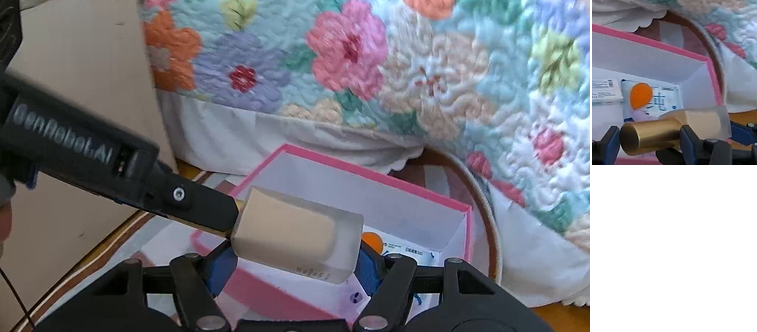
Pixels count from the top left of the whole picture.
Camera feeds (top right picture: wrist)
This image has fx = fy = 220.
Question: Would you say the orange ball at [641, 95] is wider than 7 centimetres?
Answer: no

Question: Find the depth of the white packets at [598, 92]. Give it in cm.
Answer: The image puts the white packets at [598, 92] at a depth of 36.1 centimetres.

